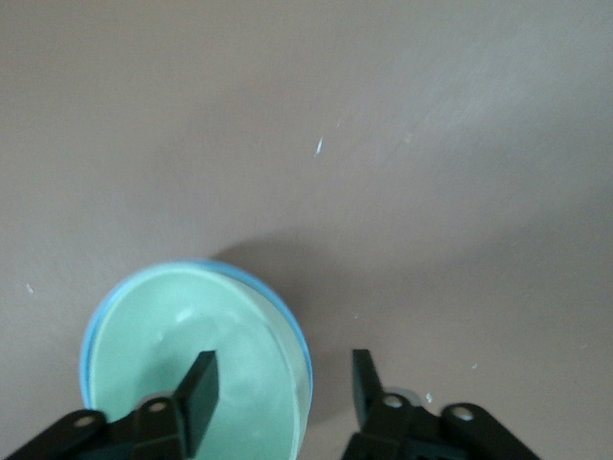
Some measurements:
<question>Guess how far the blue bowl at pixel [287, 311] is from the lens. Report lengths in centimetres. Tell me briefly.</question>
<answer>Approximately 22.4cm.</answer>
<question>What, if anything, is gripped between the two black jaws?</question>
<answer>Nothing is gripped</answer>
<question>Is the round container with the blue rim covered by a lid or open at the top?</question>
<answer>Open at the top</answer>
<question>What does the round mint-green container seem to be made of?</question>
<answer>Plastic</answer>
